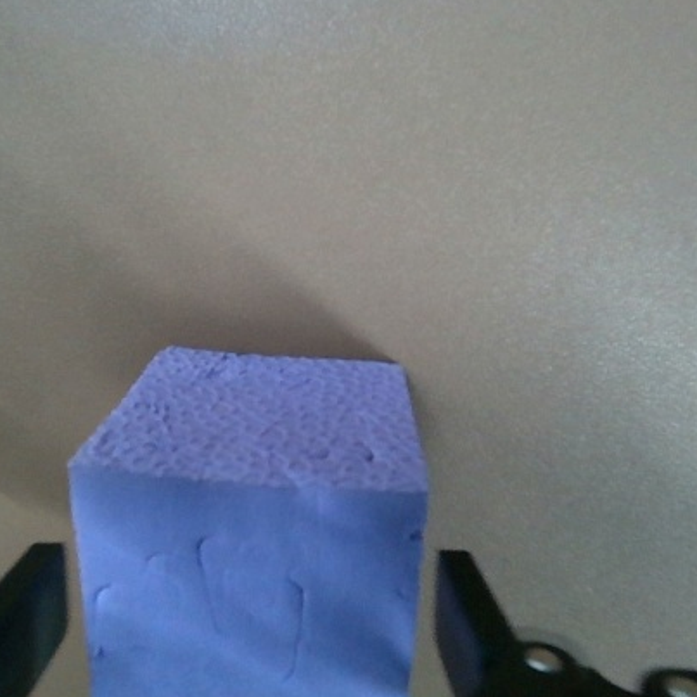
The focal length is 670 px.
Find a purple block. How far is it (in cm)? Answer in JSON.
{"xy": [248, 493], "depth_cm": 10.8}
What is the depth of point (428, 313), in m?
0.160
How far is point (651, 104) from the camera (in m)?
0.145
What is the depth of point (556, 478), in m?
0.170
